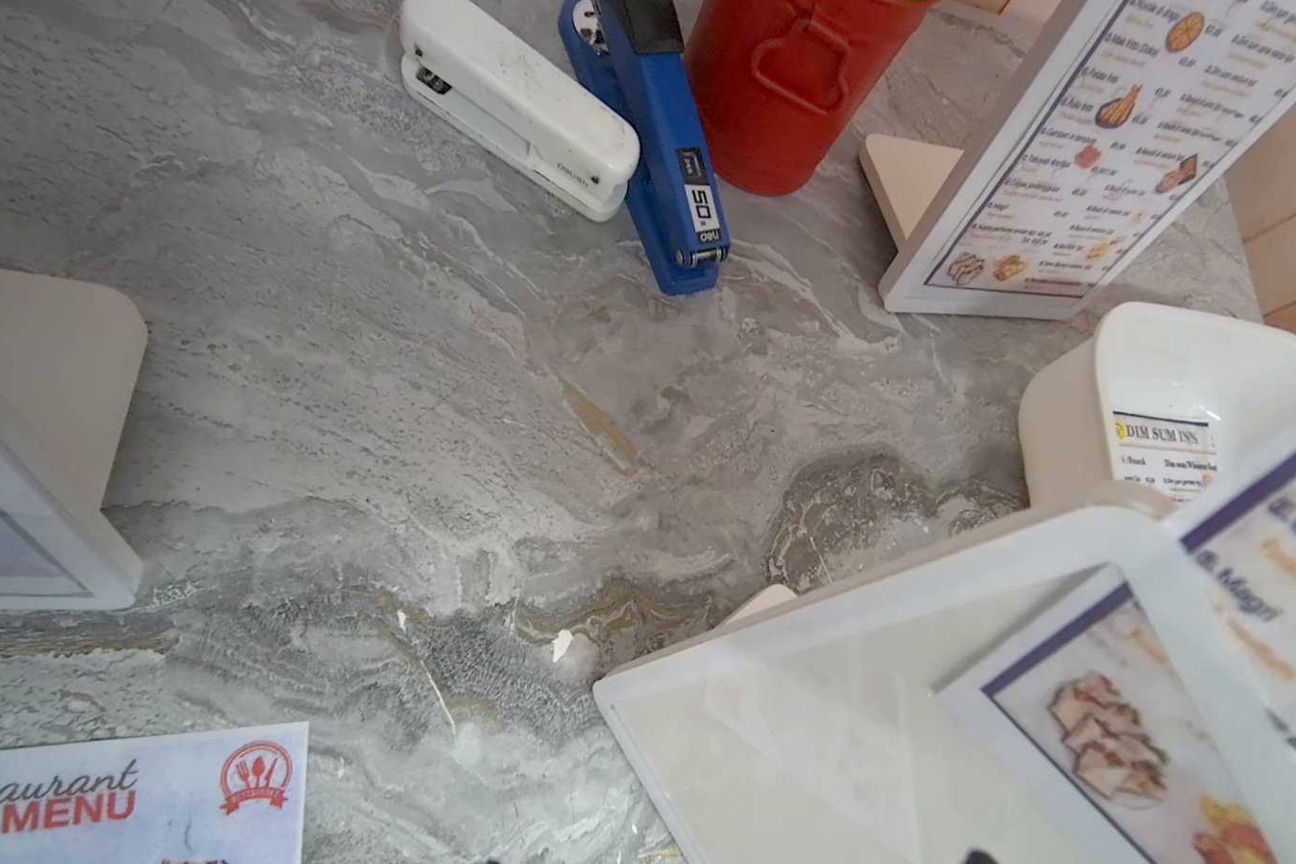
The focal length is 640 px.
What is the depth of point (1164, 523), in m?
0.102
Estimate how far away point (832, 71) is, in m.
0.274
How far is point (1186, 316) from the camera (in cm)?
36.4
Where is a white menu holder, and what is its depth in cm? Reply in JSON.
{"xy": [4, 350], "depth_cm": 20.9}
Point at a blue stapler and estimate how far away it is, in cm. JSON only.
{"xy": [622, 34], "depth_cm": 28.0}
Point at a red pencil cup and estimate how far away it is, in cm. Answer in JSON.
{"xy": [798, 39], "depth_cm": 26.4}
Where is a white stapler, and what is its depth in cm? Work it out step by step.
Location: (471, 70)
Opposite edges: (481, 143), (545, 58)
Apparent size = √((545 - 481)² + (143 - 58)²) = 106 px
Actual size ≈ 4.4 cm
Depth = focal length × actual size / apparent size = 640 × 4.4 / 106 = 26.6 cm
